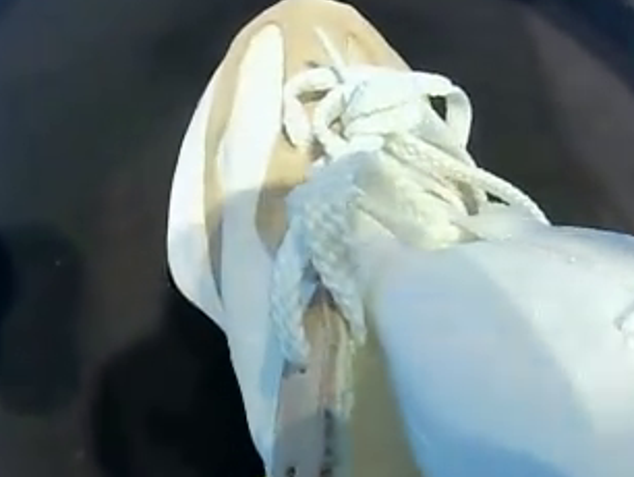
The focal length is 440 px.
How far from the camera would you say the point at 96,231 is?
0.648ft

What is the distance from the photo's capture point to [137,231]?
0.198 m

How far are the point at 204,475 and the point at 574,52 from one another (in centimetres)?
33.3

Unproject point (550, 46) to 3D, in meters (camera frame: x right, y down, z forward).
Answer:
(0.149, -0.129, 0.236)

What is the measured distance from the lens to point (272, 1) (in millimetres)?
229

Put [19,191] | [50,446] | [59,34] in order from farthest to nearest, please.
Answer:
[59,34], [19,191], [50,446]

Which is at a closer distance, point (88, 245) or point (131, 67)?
point (88, 245)

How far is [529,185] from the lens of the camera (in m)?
0.215

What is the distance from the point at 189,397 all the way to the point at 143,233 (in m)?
0.081

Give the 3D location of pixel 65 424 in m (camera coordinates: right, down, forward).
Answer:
(-0.126, 0.088, 0.178)

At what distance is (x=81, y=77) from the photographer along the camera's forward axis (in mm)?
214

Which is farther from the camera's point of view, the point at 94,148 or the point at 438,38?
the point at 438,38

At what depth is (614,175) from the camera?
221mm

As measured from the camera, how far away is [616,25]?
249 millimetres

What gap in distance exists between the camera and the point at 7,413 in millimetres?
176

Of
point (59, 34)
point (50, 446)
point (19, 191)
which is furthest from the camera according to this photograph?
point (59, 34)

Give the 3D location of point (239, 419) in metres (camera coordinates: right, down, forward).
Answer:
(-0.035, 0.081, 0.183)

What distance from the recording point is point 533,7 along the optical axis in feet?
0.794

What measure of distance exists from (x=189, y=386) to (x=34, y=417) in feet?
0.296

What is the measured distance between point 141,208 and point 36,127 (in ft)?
0.295

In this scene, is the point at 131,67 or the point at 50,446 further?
the point at 131,67

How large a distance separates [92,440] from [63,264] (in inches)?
3.52

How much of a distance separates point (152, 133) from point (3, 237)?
10.0cm
